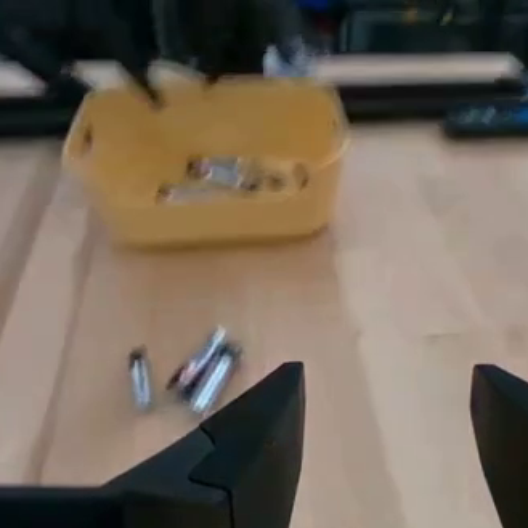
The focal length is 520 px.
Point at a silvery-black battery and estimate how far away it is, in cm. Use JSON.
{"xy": [214, 382], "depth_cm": 31.2}
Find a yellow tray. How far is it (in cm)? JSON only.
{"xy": [264, 119], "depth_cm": 47.2}
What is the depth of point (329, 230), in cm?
43.7
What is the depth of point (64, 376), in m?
0.322
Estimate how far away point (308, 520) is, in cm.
26.5
